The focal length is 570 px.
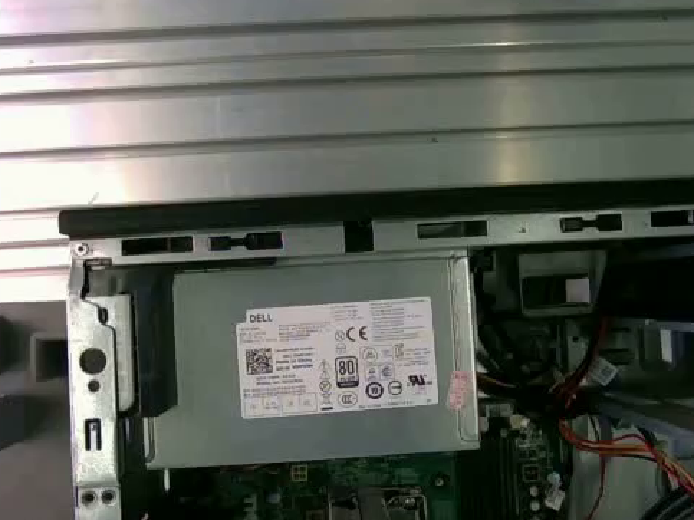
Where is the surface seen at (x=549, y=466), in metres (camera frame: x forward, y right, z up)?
(0.359, 0.129, -0.131)

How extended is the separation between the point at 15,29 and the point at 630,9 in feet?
1.390

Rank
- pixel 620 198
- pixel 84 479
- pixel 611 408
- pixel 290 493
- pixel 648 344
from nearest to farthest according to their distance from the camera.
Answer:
pixel 84 479 < pixel 620 198 < pixel 611 408 < pixel 290 493 < pixel 648 344

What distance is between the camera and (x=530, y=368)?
1.195 ft

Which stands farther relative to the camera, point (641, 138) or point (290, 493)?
point (641, 138)

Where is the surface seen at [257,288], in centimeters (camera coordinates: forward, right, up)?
(22.1, -3.5, -1.1)

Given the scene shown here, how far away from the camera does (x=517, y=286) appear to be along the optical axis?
0.759 feet

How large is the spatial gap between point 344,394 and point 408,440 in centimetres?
3.1

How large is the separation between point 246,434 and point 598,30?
14.35 inches

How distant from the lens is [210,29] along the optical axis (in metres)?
0.389

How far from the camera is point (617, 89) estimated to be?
15.92 inches

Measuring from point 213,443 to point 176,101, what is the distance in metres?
0.254

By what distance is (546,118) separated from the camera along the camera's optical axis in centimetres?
40.0

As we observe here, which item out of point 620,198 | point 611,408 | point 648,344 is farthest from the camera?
point 648,344

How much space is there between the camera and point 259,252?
0.212 metres

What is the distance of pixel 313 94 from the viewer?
39.0cm

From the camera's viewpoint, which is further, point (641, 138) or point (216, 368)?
point (641, 138)

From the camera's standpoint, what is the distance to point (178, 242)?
0.693 feet

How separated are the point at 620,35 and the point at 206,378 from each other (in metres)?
0.370

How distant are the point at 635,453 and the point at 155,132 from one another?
35.5 cm

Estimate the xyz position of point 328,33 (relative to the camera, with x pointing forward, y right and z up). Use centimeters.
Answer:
(39.4, -1.3, 15.4)

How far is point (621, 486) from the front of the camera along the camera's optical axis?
1.249ft

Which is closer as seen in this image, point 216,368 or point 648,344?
point 216,368
